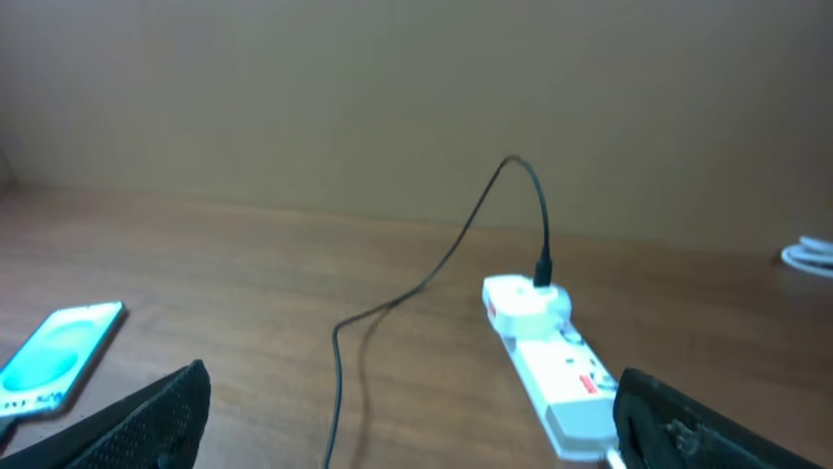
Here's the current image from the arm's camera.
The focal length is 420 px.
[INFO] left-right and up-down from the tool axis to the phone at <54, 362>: Left: 12.2 inches; down: 7.1 inches
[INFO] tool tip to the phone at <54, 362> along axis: 8.1 inches
